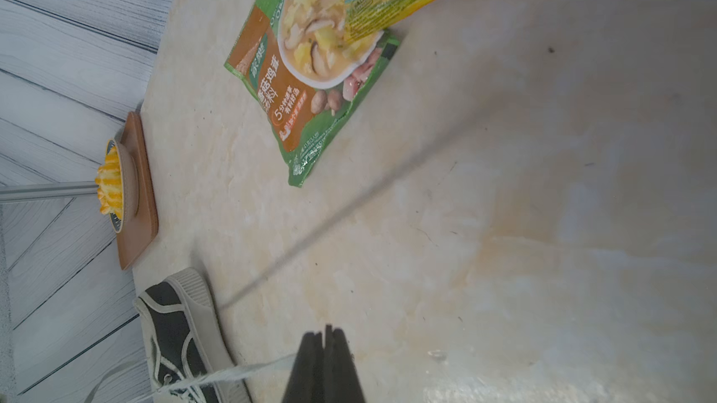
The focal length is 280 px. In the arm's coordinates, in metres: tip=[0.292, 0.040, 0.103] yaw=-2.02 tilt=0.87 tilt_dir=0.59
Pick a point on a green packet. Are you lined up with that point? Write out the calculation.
Green packet: pixel (310, 76)
Spot straight below the gripper: (441, 263)
Error right in the picture ≈ -0.091 m
Error up in the picture ≈ 0.109 m
Picture right, in the arm's axes = (cos(yaw), sin(yaw)) = (cos(-2.02), sin(-2.02)) = (-0.434, -0.901)
Picture up, in the arm's axes = (-sin(yaw), cos(yaw)) = (0.901, -0.434)
Move = error right × picture right + error up × picture up = -0.091 × (-0.434, -0.901) + 0.109 × (0.901, -0.434) = (0.138, 0.035) m
Goal = tip + move = (0.292, 0.040) + (0.138, 0.035) = (0.430, 0.075) m
Length of the move = √(0.138² + 0.035²) = 0.142 m
Lined up (within 0.02 m)? 0.142 ≥ 0.02, so no
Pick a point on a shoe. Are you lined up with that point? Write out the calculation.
Shoe: pixel (187, 352)
Spot straight below the gripper: (441, 263)
Error right in the picture ≈ -0.267 m
Error up in the picture ≈ -0.158 m
Picture right, in the arm's axes = (cos(yaw), sin(yaw)) = (cos(-2.02), sin(-2.02)) = (-0.434, -0.901)
Picture up, in the arm's axes = (-sin(yaw), cos(yaw)) = (0.901, -0.434)
Move = error right × picture right + error up × picture up = -0.267 × (-0.434, -0.901) + (-0.158) × (0.901, -0.434) = (-0.026, 0.309) m
Goal = tip + move = (0.292, 0.040) + (-0.026, 0.309) = (0.266, 0.349) m
Length of the move = √((-0.026)² + 0.309²) = 0.310 m
Lined up (within 0.02 m)? 0.310 ≥ 0.02, so no
